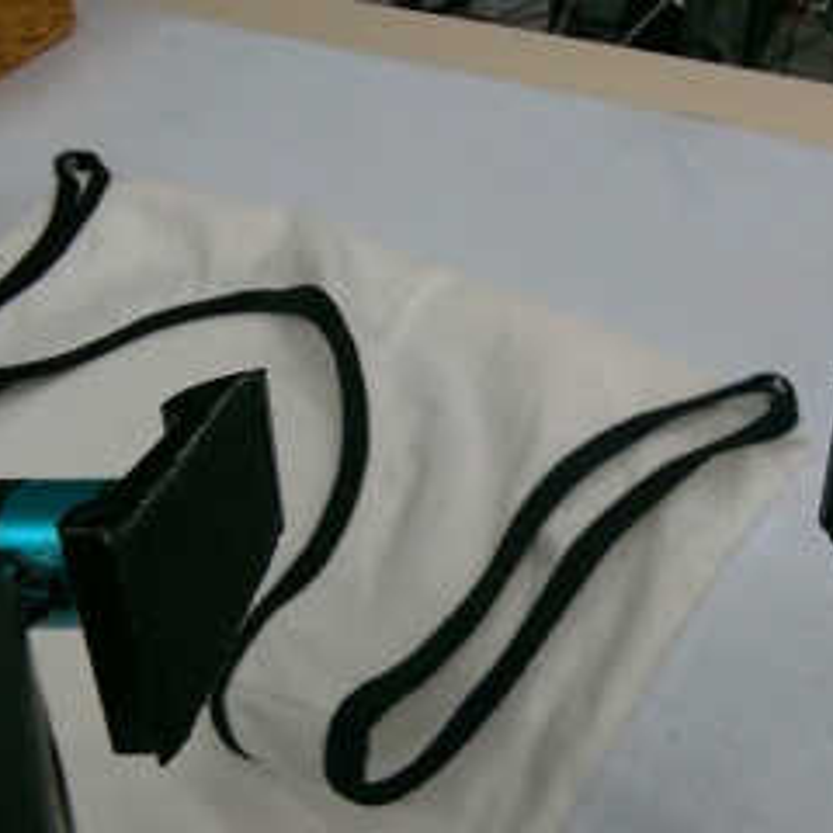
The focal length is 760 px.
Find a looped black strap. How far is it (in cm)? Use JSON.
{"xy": [380, 695], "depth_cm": 19.7}
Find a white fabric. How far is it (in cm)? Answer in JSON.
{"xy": [501, 380], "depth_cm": 26.3}
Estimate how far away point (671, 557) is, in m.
0.215
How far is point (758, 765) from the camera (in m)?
0.179
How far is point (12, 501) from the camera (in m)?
0.080
